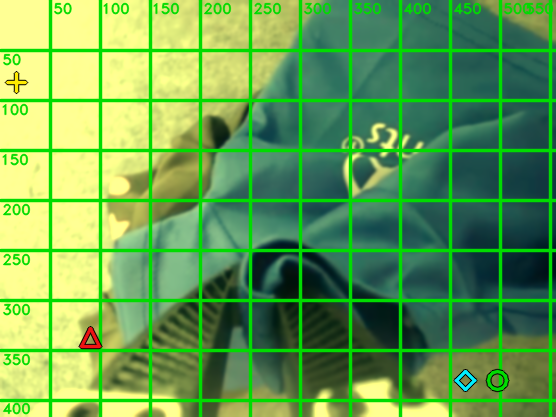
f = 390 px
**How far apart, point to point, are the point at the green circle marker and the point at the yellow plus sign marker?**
Approx. 379 mm.

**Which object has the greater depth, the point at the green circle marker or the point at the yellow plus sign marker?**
The point at the yellow plus sign marker.

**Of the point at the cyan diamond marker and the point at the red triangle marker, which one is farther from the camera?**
The point at the red triangle marker.

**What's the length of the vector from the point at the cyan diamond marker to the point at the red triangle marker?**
Approx. 247 mm.

